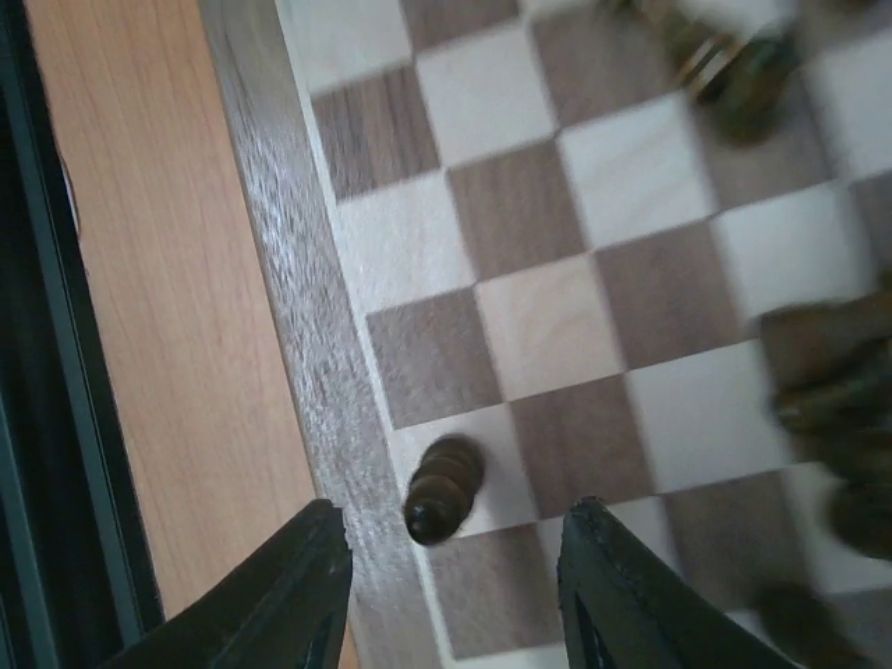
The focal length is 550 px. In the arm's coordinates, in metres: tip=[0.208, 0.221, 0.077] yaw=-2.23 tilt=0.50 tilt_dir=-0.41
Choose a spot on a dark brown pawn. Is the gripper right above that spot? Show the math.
Dark brown pawn: pixel (850, 400)
Spot straight below the gripper: (455, 520)
Gap right in the image ≈ 0.080 m
Gap up in the image ≈ 0.020 m
Image right, in the arm's axes = (cos(yaw), sin(yaw)) = (cos(-2.23), sin(-2.23)) = (-0.612, -0.790)
Image up, in the arm's axes = (-sin(yaw), cos(yaw)) = (0.790, -0.612)
Move = gap right · image right + gap up · image up = 0.080 · (-0.612, -0.790) + 0.020 · (0.790, -0.612) = (-0.033, -0.075) m
New position = tip + move = (0.208, 0.221) + (-0.033, -0.075) = (0.175, 0.146) m
Length of the move = √((-0.033)² + (-0.075)²) = 0.082 m
Lined up (within 0.02 m)? 0.082 ≥ 0.02, so no
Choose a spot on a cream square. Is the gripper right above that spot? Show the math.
Cream square: pixel (547, 317)
Spot straight below the gripper: (455, 520)
Gap right in the image ≈ 0.017 m
Gap up in the image ≈ 0.040 m
Image right, in the arm's axes = (cos(yaw), sin(yaw)) = (cos(-2.23), sin(-2.23)) = (-0.612, -0.790)
Image up, in the arm's axes = (-sin(yaw), cos(yaw)) = (0.790, -0.612)
Move = gap right · image right + gap up · image up = 0.017 · (-0.612, -0.790) + 0.040 · (0.790, -0.612) = (0.021, -0.038) m
New position = tip + move = (0.208, 0.221) + (0.021, -0.038) = (0.229, 0.183) m
Length of the move = √(0.021² + (-0.038)²) = 0.043 m
Lined up (within 0.02 m)? 0.043 ≥ 0.02, so no
